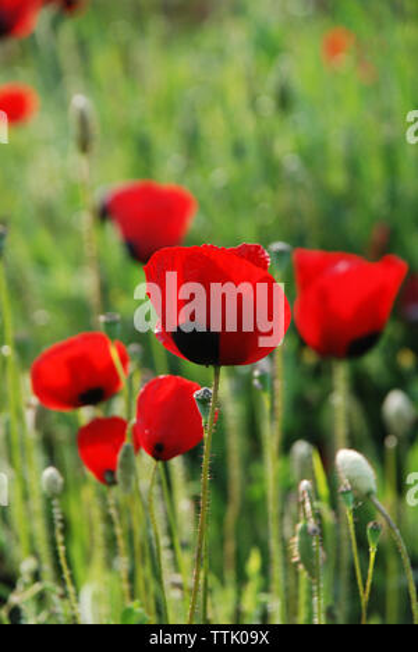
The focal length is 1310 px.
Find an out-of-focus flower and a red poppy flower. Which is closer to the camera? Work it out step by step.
Out-of-focus flower: at (344, 300), depth ≈ 70.7 cm
Red poppy flower: at (216, 311), depth ≈ 55.1 cm
Comparison: 55.1 < 70.7
Answer: red poppy flower
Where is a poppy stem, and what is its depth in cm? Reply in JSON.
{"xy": [205, 498], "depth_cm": 55.3}
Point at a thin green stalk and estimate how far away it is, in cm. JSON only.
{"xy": [339, 446], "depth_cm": 75.5}
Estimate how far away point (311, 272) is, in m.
0.735
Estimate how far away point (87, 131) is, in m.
0.818
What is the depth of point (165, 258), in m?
0.548
